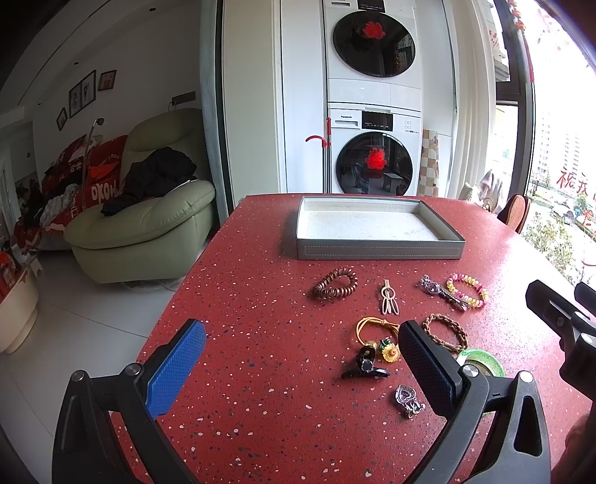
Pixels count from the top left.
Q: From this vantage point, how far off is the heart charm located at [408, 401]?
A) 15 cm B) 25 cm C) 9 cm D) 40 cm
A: A
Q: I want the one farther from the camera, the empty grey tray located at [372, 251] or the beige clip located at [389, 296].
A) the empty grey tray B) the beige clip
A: A
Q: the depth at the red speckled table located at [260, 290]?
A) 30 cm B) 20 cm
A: A
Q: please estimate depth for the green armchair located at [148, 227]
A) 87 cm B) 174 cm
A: A
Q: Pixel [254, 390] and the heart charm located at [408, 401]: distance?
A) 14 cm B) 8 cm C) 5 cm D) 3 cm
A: A
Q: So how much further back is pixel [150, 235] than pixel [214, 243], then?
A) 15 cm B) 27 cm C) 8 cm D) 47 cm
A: D
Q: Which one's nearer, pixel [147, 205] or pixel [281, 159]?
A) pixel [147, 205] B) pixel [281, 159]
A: A
